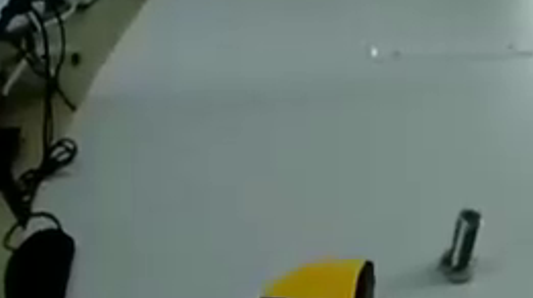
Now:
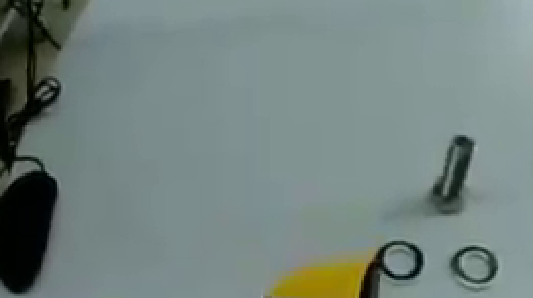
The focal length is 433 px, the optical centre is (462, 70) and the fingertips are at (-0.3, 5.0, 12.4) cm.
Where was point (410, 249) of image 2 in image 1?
out of view
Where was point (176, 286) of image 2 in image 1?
out of view
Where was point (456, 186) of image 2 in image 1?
[465, 257]
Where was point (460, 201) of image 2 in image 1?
[469, 270]
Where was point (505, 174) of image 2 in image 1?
[512, 243]
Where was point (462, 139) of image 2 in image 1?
[469, 214]
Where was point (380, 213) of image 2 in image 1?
[391, 281]
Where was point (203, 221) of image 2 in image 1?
[217, 284]
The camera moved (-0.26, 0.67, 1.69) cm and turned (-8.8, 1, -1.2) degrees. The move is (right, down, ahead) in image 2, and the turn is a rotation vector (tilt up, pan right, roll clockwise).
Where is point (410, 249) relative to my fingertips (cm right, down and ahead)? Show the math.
Same point in image 1: out of view, so can't triangulate
Estimated depth ~ 30.2 cm
Right of the camera ~ -3.9 cm
Down from the camera ~ 13.4 cm
Offset = (right, down, depth) - fingertips = (-3.9, 13.4, 30.2) - (-0.3, 5.0, 12.4) = (-3.6, 8.4, 17.8) cm
Between the fingers? no
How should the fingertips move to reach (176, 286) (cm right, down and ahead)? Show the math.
Same point in image 1: out of view, so can't triangulate
Estimated depth ~ 22.6 cm
Right of the camera ~ -20.0 cm
Down from the camera ~ 15.2 cm
Offset = (right, down, depth) - fingertips = (-20.0, 15.2, 22.6) - (-0.3, 5.0, 12.4) = (-19.7, 10.2, 10.2) cm
Between the fingers? no
